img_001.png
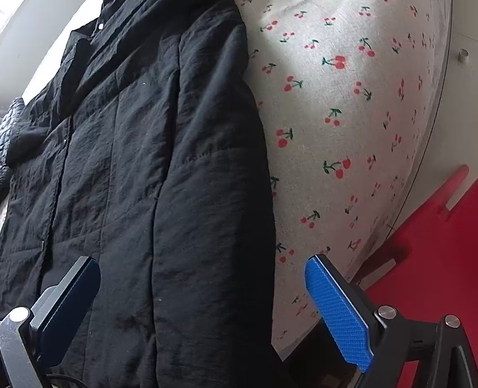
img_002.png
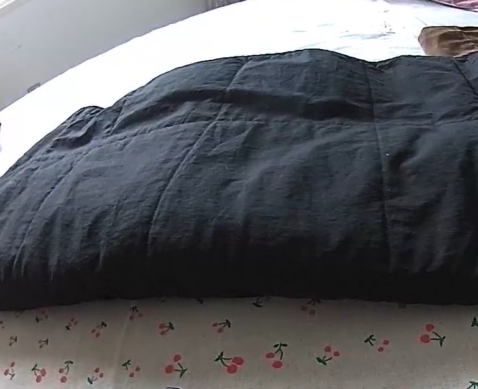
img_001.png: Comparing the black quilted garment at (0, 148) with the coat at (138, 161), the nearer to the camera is the coat.
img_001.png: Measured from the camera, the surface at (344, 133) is 158 mm away.
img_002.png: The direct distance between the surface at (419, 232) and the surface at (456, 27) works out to 492 mm.
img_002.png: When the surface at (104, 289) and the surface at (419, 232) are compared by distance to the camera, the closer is the surface at (419, 232).
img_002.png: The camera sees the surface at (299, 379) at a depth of 193 mm.
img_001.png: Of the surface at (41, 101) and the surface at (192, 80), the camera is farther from the surface at (41, 101).
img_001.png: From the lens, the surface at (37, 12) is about 1453 mm away.
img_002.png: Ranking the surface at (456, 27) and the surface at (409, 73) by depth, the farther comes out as the surface at (456, 27).
